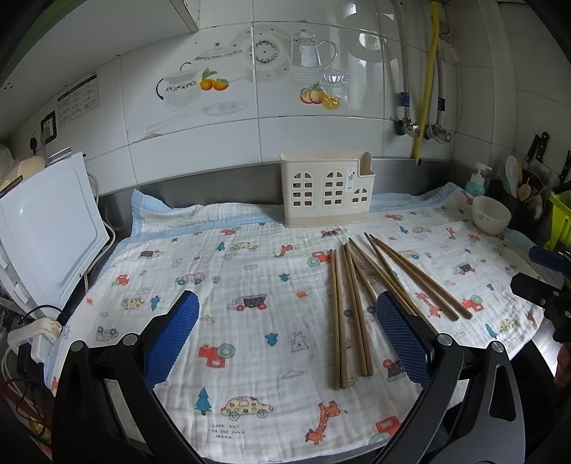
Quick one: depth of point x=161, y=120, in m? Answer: Roughly 0.403 m.
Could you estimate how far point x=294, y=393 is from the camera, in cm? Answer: Approximately 17.9 cm.
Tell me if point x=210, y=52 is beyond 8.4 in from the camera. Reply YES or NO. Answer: YES
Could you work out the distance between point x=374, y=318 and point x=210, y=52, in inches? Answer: I'd say 23.4 in.
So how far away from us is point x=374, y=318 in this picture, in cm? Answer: Depth: 25.5 cm.
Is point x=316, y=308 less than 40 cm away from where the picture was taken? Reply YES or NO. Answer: YES
